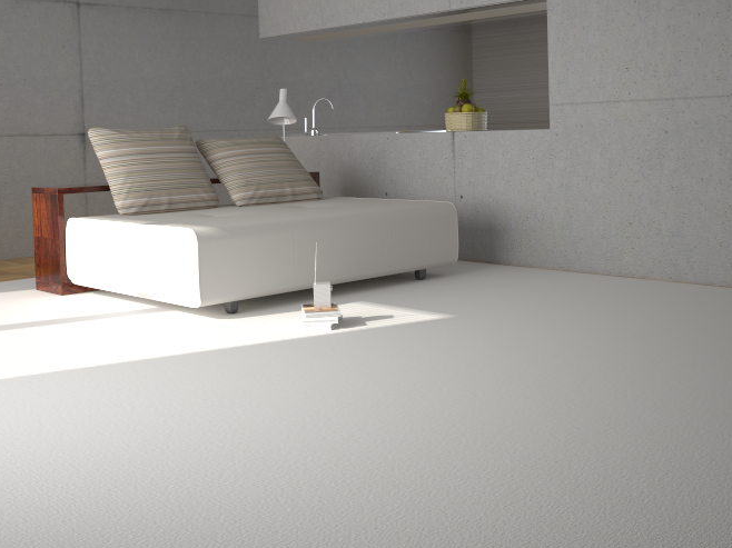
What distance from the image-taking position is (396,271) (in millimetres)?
6532

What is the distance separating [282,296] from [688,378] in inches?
118

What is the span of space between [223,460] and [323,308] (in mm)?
2130

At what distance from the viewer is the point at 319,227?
6.04 m

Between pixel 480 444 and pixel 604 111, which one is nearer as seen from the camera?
pixel 480 444

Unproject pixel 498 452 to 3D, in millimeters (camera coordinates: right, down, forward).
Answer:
(422, 563, 3179)

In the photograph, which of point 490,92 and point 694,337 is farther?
point 490,92

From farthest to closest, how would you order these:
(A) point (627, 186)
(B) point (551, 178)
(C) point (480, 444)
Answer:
(B) point (551, 178) → (A) point (627, 186) → (C) point (480, 444)

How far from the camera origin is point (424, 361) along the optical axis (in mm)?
4429

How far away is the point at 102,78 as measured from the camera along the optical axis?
9.26 m

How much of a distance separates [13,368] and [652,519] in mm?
3080

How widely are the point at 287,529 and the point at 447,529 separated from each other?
42 centimetres

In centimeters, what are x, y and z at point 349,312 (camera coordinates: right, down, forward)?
(-9, 22, 567)

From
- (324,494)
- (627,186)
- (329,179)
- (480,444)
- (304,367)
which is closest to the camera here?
(324,494)

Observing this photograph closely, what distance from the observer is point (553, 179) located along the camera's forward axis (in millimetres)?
6973

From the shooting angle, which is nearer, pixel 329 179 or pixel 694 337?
pixel 694 337

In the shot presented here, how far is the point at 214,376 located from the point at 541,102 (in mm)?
8553

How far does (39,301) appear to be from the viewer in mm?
6450

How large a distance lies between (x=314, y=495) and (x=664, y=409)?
1.41 metres

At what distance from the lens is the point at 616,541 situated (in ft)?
8.16

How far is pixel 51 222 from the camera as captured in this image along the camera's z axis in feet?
21.9

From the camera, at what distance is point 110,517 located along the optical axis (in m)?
2.78

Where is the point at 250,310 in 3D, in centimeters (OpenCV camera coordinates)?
(-67, 21, 586)
